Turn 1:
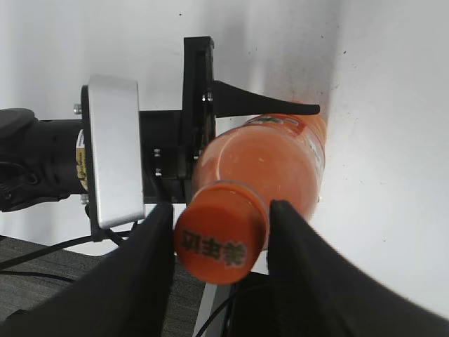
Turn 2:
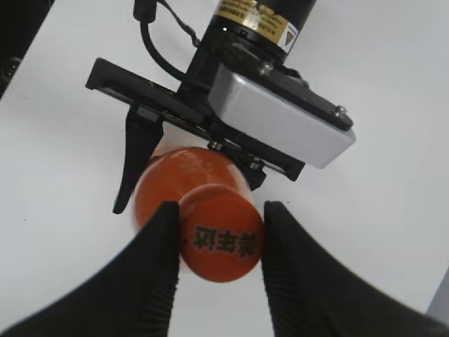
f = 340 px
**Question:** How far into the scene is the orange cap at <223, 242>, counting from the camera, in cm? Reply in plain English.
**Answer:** The depth is 10.9 centimetres.

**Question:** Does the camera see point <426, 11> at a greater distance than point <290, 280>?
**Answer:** yes

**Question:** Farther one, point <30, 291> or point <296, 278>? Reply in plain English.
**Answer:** Point <30, 291> is further away.

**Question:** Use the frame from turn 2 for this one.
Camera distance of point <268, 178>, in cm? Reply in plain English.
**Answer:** I'd say 37.7 centimetres.

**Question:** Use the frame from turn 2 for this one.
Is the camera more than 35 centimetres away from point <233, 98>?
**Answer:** no

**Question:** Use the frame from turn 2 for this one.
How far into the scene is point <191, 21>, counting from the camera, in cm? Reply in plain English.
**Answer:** 34.1 centimetres, roughly.

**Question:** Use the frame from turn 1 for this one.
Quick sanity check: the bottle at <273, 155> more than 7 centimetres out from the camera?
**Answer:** yes

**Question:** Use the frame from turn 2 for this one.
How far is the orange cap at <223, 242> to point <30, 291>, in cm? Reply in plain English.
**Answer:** Best guess: 29.9 centimetres.

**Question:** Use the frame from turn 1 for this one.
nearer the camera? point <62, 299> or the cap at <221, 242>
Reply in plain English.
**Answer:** Point <62, 299>, by the look of it.

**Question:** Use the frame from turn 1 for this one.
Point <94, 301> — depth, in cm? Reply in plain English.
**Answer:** The depth is 6.6 centimetres.

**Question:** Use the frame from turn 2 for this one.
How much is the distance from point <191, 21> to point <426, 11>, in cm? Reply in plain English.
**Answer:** That's roughly 27.9 centimetres.

